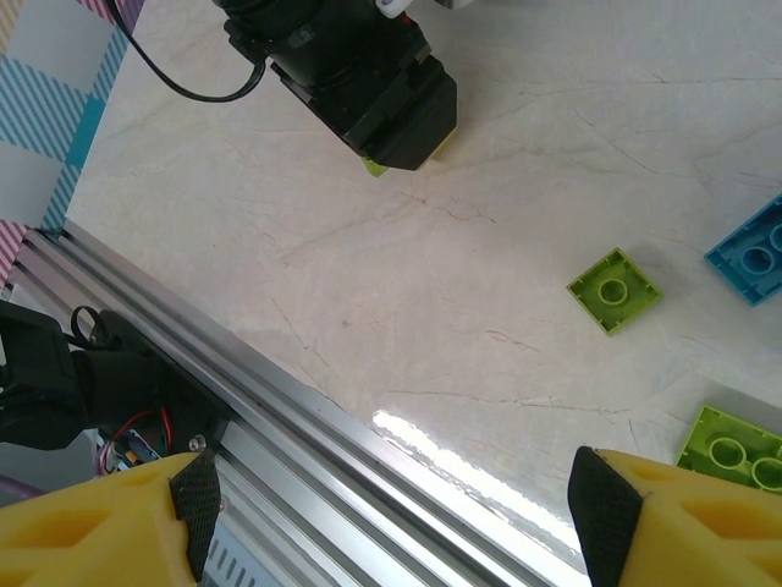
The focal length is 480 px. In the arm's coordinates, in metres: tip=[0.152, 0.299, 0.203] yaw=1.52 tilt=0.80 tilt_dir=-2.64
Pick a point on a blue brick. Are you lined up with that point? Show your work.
Blue brick: pixel (752, 251)
Going straight down, the gripper lands at: (559, 420)
Gap right in the image ≈ 0.092 m
Gap up in the image ≈ 0.076 m
Image right, in the arm's axes = (cos(yaw), sin(yaw)) = (cos(1.52), sin(1.52)) = (0.051, 0.999)
Image up, in the arm's axes = (-sin(yaw), cos(yaw)) = (-0.999, 0.051)
Move = gap right * image right + gap up * image up = 0.092 * (0.051, 0.999) + 0.076 * (-0.999, 0.051) = (-0.071, 0.096) m
New position = tip + move = (0.152, 0.299) + (-0.071, 0.096) = (0.081, 0.395) m
Distance to move = sqrt((-0.071)^2 + 0.096^2) = 0.119 m
Lined up (within 0.02 m)? 0.119 >= 0.02, so no
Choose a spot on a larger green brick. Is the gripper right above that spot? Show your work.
Larger green brick: pixel (739, 451)
Going straight down, the gripper lands at: (559, 420)
Gap right in the image ≈ 0.077 m
Gap up in the image ≈ -0.011 m
Image right, in the arm's axes = (cos(yaw), sin(yaw)) = (cos(1.52), sin(1.52)) = (0.051, 0.999)
Image up, in the arm's axes = (-sin(yaw), cos(yaw)) = (-0.999, 0.051)
Move = gap right * image right + gap up * image up = 0.077 * (0.051, 0.999) + (-0.011) * (-0.999, 0.051) = (0.015, 0.076) m
New position = tip + move = (0.152, 0.299) + (0.015, 0.076) = (0.167, 0.375) m
Distance to move = sqrt(0.015^2 + 0.076^2) = 0.077 m
Lined up (within 0.02 m)? 0.077 >= 0.02, so no
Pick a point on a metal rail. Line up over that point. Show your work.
Metal rail: pixel (307, 454)
Going straight down, the gripper lands at: (559, 420)
Gap right in the image ≈ -0.174 m
Gap up in the image ≈ -0.027 m
Image right, in the arm's axes = (cos(yaw), sin(yaw)) = (cos(1.52), sin(1.52)) = (0.051, 0.999)
Image up, in the arm's axes = (-sin(yaw), cos(yaw)) = (-0.999, 0.051)
Move = gap right * image right + gap up * image up = -0.174 * (0.051, 0.999) + (-0.027) * (-0.999, 0.051) = (0.018, -0.175) m
New position = tip + move = (0.152, 0.299) + (0.018, -0.175) = (0.170, 0.124) m
Distance to move = sqrt(0.018^2 + (-0.175)^2) = 0.176 m
Lined up already (within 0.02 m)? 0.176 >= 0.02, so no
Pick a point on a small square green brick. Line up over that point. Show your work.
Small square green brick: pixel (613, 290)
Going straight down, the gripper lands at: (559, 420)
Gap right in the image ≈ 0.034 m
Gap up in the image ≈ 0.064 m
Image right, in the arm's axes = (cos(yaw), sin(yaw)) = (cos(1.52), sin(1.52)) = (0.051, 0.999)
Image up, in the arm's axes = (-sin(yaw), cos(yaw)) = (-0.999, 0.051)
Move = gap right * image right + gap up * image up = 0.034 * (0.051, 0.999) + 0.064 * (-0.999, 0.051) = (-0.062, 0.037) m
New position = tip + move = (0.152, 0.299) + (-0.062, 0.037) = (0.090, 0.336) m
Distance to move = sqrt((-0.062)^2 + 0.037^2) = 0.072 m
Lined up already (within 0.02 m)? 0.072 >= 0.02, so no
